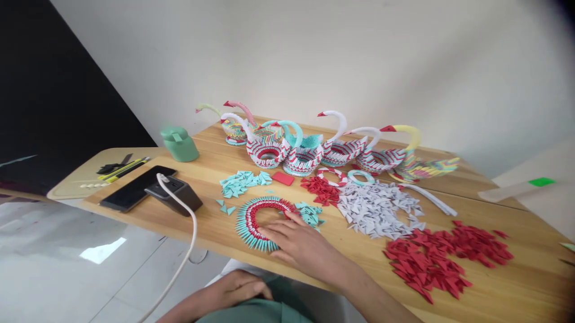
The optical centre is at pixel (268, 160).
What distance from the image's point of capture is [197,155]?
1.584 feet

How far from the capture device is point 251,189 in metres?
0.40

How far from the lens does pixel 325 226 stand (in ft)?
1.09

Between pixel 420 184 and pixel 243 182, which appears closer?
pixel 243 182

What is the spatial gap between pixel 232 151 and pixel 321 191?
0.36 m

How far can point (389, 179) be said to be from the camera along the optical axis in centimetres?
47.5

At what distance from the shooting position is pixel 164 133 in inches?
14.91

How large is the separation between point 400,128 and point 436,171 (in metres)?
0.21

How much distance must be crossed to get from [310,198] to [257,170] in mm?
194

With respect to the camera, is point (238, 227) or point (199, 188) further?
point (199, 188)

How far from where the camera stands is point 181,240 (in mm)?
290

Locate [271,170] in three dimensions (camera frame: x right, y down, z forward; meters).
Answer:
(0.010, 0.044, 0.461)

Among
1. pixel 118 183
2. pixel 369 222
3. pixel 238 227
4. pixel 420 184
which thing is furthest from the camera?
pixel 420 184

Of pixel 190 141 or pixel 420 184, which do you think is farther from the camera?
pixel 420 184

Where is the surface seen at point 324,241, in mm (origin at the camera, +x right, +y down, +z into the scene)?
(96, 183, 240)

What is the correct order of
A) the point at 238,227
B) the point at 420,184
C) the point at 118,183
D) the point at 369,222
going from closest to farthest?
the point at 238,227 → the point at 369,222 → the point at 118,183 → the point at 420,184

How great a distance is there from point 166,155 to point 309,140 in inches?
20.79

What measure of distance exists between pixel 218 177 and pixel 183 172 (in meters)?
0.11

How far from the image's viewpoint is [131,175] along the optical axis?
40.2cm

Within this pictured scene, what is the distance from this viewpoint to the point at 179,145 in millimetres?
400

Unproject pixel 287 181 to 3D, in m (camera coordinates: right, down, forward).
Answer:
(0.057, 0.084, 0.432)

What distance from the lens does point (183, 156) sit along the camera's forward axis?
1.416 feet

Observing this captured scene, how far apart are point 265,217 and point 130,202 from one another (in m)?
0.33
